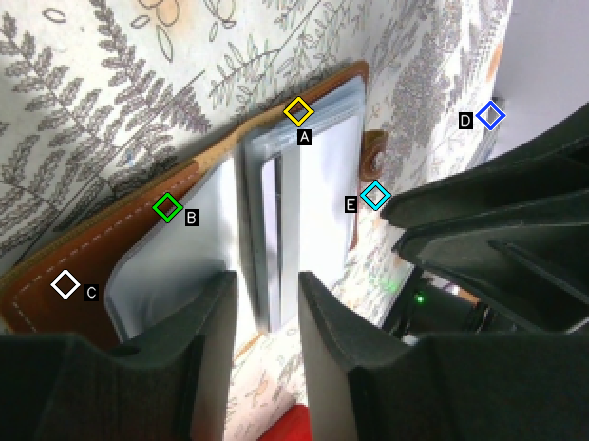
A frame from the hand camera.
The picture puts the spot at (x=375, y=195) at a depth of 261 millimeters.
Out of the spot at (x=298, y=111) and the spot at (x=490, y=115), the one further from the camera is the spot at (x=490, y=115).
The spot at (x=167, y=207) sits 105 millimeters from the camera.
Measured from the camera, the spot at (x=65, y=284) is 86 millimeters away.
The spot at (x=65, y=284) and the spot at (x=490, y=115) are 575 millimeters apart.
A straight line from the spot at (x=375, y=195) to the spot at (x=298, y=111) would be 133 millimeters long.
